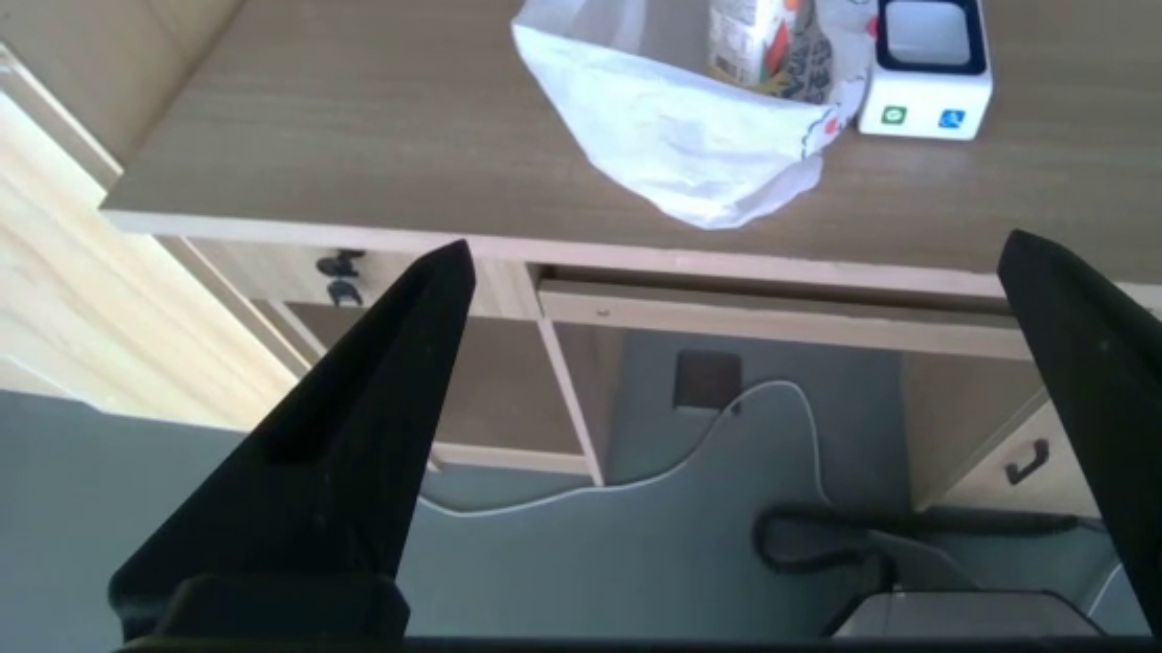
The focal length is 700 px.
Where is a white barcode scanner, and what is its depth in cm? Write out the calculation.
Position in the image: (928, 97)
Opposite edges: (876, 59), (988, 68)
Apparent size = sqrt((988 - 876)^2 + (68 - 59)^2) = 112 px
True size ≈ 8.6 cm
Depth = focal length * true size / apparent size = 700 * 8.6 / 112 = 53.8 cm
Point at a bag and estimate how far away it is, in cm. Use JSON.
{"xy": [708, 147], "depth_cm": 47.0}
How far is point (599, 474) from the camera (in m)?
1.077
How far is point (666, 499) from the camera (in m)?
1.117
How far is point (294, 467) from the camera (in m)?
0.082
